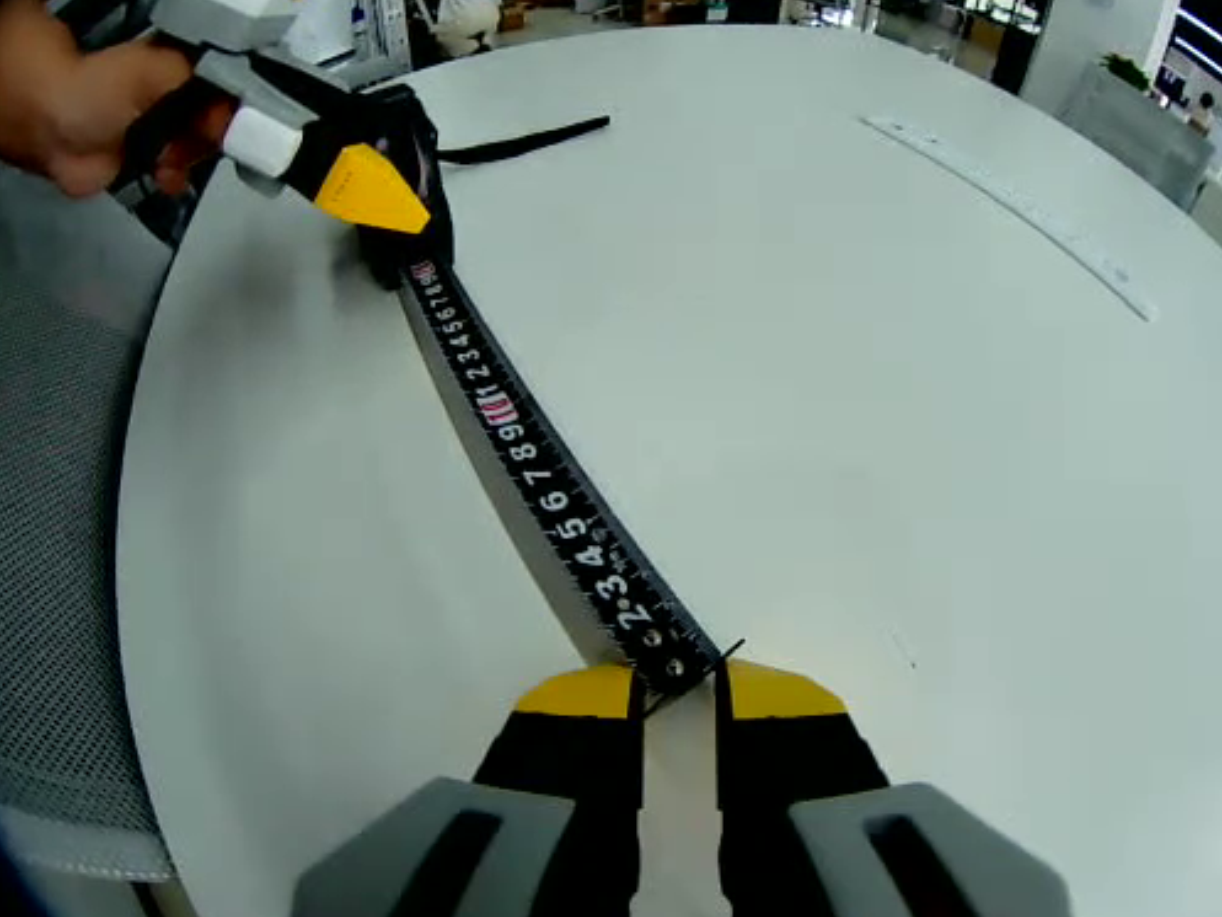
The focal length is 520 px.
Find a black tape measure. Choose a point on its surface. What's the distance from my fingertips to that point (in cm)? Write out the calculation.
Where the fingertips would meet: at (698, 657), depth ~ 12.5 cm
Black tape measure: at (662, 640), depth ~ 11.6 cm
Forward = object depth - fingertip depth = 11.6 - 12.5 = -0.9 cm
Right of the fingertips ~ -0.9 cm
Down from the fingertips ~ -0.9 cm
Distance = sqrt(forward**2 + right**2 + down**2) = sqrt((-0.9)**2 + (-0.9)**2 + (-0.9)**2) = 1.6 cm
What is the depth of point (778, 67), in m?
0.48
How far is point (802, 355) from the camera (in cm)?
19.9
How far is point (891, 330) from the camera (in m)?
0.21
